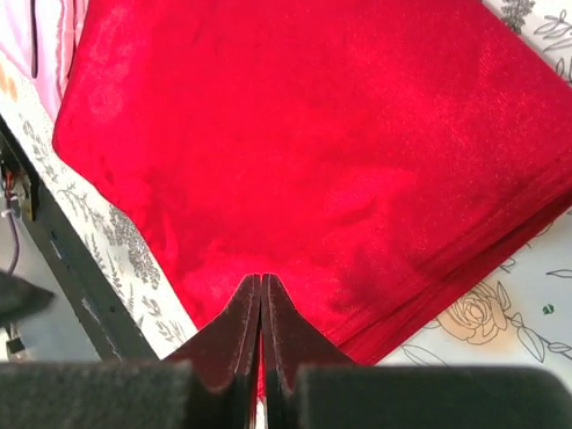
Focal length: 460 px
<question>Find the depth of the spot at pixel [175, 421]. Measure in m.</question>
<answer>about 0.032 metres</answer>
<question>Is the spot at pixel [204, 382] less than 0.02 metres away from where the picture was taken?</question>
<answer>no</answer>
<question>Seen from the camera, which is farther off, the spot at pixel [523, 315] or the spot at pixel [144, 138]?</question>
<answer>the spot at pixel [144, 138]</answer>
